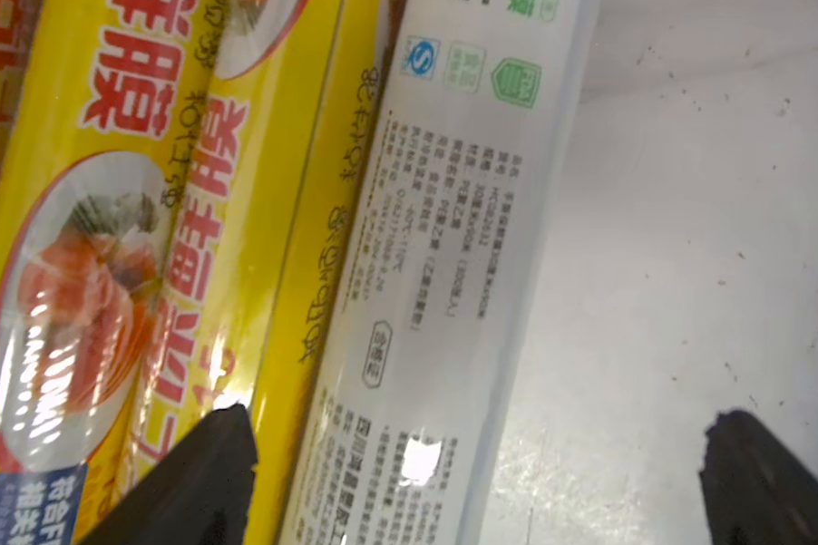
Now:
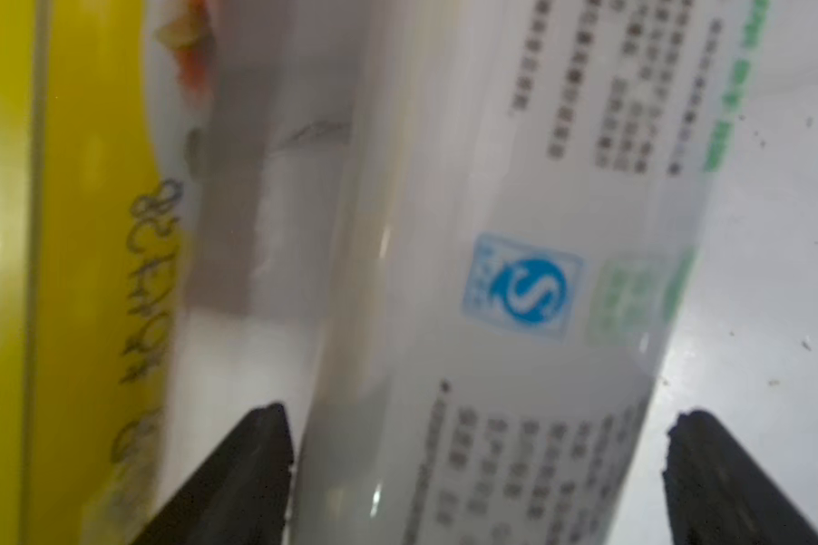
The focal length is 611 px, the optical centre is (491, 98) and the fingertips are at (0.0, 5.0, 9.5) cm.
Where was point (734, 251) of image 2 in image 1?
[685, 182]
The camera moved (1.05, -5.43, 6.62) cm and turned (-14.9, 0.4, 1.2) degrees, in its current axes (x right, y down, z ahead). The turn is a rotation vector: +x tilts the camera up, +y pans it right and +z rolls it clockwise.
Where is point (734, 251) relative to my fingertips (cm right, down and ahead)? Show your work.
In image 1: (685, 182)
Lens distortion: small
Without the rotation = (685, 182) rotated by (14.9, -0.4, -1.2) degrees = (680, 18)
Parallax in y = 18 − 251 = -233 px
Pixels from centre = 18 − 98 = -80 px
Depth = (focal length × move down − pixels from centre × move ahead) / parallax = (611 × (-5.43) − (-80) × 6.62) / (-233) = (-3317.73 − (-529.6)) / (-233) = -2788.13 / (-233) = 12.0 cm
Right of the camera ≈ 4.8 cm
Down from the camera ≈ 2.8 cm
Offset = (right, down, depth) − fingertips = (4.8, 2.8, 12.0) − (0.0, 5.0, 9.5) = (4.8, -2.2, 2.5) cm
Would closing now pinch that exact spot? no
